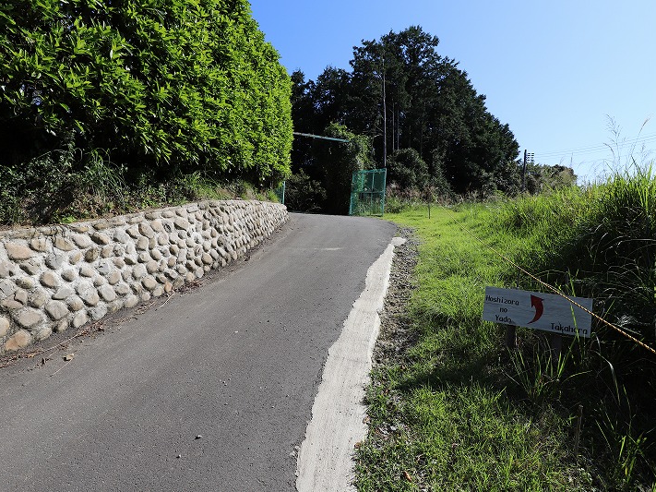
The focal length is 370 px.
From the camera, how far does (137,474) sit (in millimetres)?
2185

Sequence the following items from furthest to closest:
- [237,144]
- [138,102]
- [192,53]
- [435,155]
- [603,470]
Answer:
[435,155] → [237,144] → [192,53] → [138,102] → [603,470]

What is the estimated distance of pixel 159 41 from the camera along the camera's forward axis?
470cm

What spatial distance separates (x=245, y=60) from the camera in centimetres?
768

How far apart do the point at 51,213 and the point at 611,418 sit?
207 inches

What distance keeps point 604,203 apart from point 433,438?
3.31 meters

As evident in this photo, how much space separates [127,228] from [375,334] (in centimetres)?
315

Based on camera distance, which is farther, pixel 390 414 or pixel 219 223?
pixel 219 223

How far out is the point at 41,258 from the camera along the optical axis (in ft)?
11.2

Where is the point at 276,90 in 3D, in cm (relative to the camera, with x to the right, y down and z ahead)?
(-139, -416, 979)

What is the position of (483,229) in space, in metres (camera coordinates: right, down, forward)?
(3.16, -0.34, 7.54)

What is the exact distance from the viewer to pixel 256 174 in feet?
30.8

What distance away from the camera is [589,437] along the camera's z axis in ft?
7.96

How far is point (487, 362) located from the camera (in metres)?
3.22

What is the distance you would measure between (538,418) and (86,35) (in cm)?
538

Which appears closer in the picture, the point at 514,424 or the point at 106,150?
the point at 514,424

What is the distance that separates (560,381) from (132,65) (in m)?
5.71

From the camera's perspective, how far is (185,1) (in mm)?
5132

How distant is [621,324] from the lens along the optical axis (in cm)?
287

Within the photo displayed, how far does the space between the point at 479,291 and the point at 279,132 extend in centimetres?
765

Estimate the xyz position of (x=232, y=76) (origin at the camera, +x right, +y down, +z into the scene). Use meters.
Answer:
(-1.81, -3.22, 6.89)

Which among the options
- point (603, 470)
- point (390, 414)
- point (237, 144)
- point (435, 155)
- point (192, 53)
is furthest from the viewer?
point (435, 155)

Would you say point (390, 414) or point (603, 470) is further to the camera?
point (390, 414)
